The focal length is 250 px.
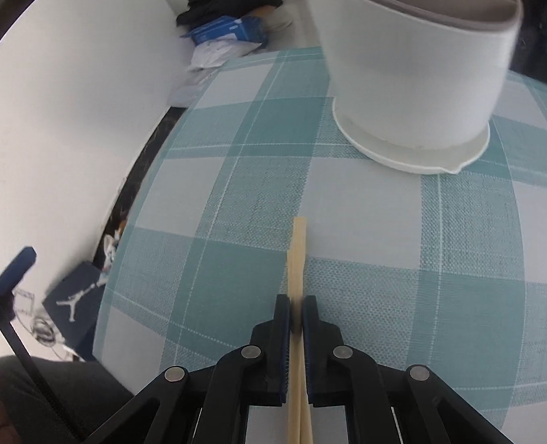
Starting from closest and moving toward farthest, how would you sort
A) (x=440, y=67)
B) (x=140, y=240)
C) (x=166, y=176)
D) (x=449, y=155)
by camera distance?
1. (x=440, y=67)
2. (x=449, y=155)
3. (x=140, y=240)
4. (x=166, y=176)

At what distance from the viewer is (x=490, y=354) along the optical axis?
0.257ft

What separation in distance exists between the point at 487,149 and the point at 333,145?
4.69 inches

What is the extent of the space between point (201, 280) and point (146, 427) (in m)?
0.112

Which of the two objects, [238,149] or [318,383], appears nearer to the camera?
[318,383]

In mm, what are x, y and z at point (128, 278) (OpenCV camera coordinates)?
(-124, 45, 182)

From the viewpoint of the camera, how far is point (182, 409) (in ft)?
0.182

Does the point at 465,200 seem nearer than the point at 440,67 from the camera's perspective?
No

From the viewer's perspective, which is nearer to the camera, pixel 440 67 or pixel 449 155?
pixel 440 67

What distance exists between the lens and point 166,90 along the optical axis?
3.185 feet

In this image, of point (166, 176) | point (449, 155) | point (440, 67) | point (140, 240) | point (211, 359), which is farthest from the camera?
point (166, 176)

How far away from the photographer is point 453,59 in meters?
0.060

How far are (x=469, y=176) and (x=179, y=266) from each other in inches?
8.23

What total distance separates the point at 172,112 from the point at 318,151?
1109 millimetres

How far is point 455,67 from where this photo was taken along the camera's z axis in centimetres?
6.3

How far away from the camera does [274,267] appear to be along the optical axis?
14.4 centimetres

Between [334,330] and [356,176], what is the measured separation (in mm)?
99

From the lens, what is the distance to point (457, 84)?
71mm

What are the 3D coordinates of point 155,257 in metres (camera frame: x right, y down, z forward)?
(-0.094, 0.027, 0.180)

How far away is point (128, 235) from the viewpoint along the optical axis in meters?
0.202

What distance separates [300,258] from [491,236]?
0.118m

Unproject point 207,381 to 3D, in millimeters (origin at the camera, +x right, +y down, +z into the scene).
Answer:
(-23, 52, 68)

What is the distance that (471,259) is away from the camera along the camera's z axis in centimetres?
10.4
